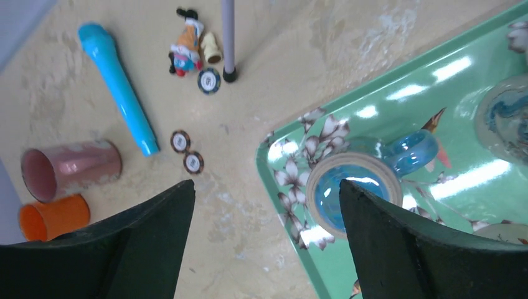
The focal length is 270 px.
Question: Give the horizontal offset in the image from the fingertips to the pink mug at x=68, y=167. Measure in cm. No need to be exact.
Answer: 30cm to the left

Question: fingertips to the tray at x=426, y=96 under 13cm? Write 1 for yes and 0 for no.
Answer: 0

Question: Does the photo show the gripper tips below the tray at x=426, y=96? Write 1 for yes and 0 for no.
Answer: 1

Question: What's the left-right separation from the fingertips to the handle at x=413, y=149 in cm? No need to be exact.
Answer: 13cm to the right

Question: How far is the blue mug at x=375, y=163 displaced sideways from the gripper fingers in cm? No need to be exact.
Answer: 9cm to the right

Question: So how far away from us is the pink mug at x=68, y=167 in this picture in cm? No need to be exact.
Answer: 41cm

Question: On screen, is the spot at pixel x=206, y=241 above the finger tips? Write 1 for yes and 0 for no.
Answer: 0

